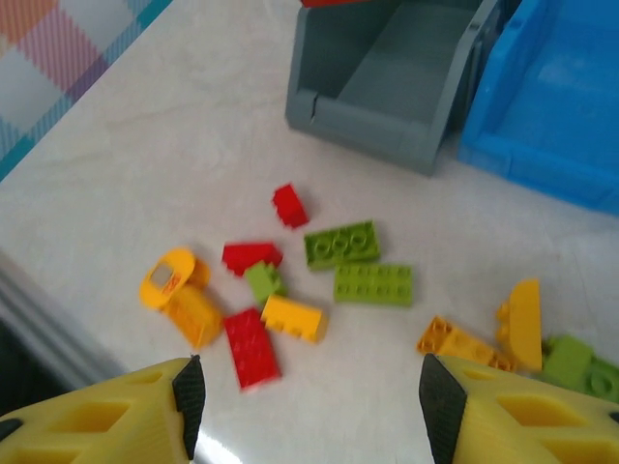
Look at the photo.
Query: Estimate the camera's range to the loose legos at (340, 245). Answer in m. Roughly is fine.
Result: I'd say 0.34 metres.
Query: Estimate depth: the point at (44, 275). Answer in m. Roughly is fine.
Result: Maybe 0.43 metres.
Query: How far back from the point at (574, 321) is the point at (44, 156) along the optical axis, in m? Roughly is fine.
Result: Roughly 0.23 metres.
Query: From this vantage point, how far off is the point at (72, 331), in m? Roughly is fine.
Result: 0.39 metres.
Query: Range to the point at (284, 400), in m? Roughly is fine.
Result: Roughly 0.31 metres.
Query: Can you tell me which is farther away, the point at (226, 156) or the point at (600, 276)?
Result: Probably the point at (226, 156).
